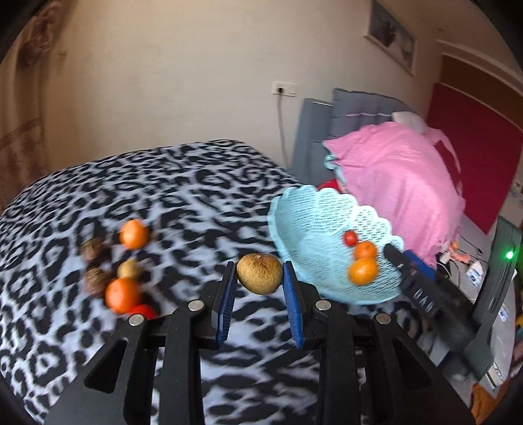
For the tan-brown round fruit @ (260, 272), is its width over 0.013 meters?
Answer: yes
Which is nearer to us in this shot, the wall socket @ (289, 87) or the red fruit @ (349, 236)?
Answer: the red fruit
